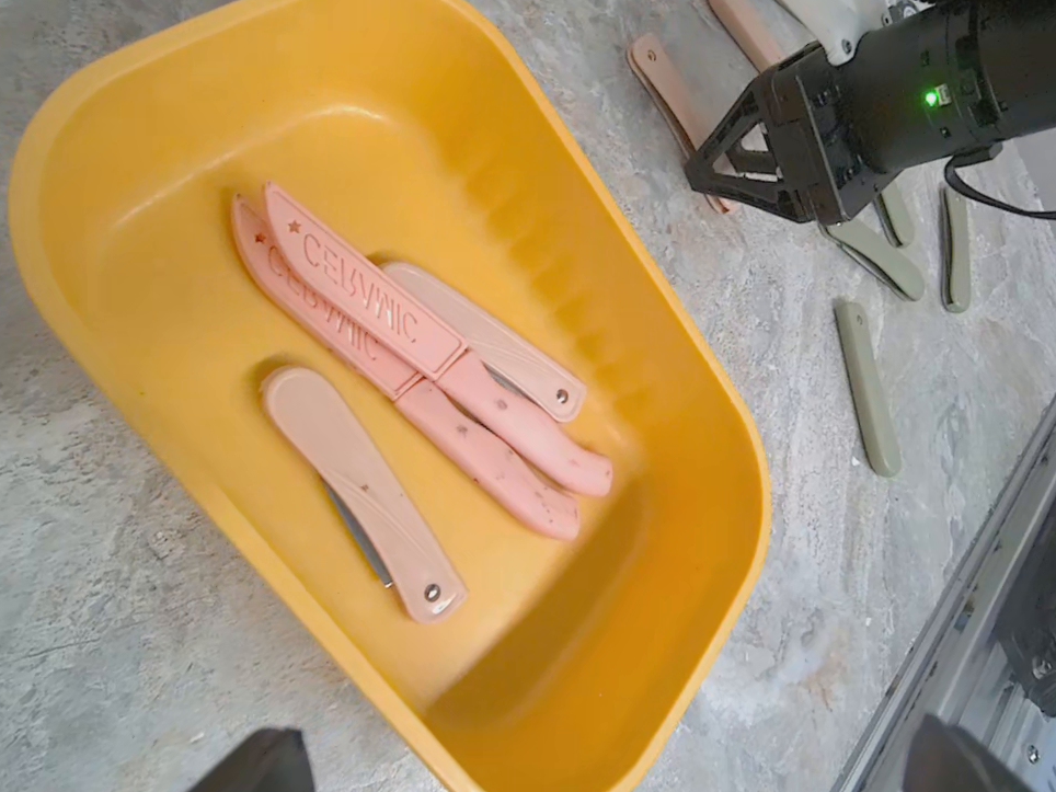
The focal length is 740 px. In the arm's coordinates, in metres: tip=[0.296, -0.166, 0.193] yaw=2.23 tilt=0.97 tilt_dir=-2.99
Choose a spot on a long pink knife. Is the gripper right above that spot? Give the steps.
Long pink knife: pixel (325, 259)
Spot straight below the gripper: (347, 679)
Error right in the picture ≈ -0.009 m
Error up in the picture ≈ 0.121 m
Picture right, in the arm's axes = (cos(yaw), sin(yaw)) = (cos(2.23), sin(2.23)) = (-0.612, 0.790)
Picture up, in the arm's axes = (-sin(yaw), cos(yaw)) = (-0.790, -0.612)
Move = error right × picture right + error up × picture up = -0.009 × (-0.612, 0.790) + 0.121 × (-0.790, -0.612) = (-0.090, -0.081) m
Goal = tip + move = (0.296, -0.166) + (-0.090, -0.081) = (0.206, -0.247) m
Length of the move = √((-0.090)² + (-0.081)²) = 0.121 m
Lined up (within 0.02 m)? 0.121 ≥ 0.02, so no
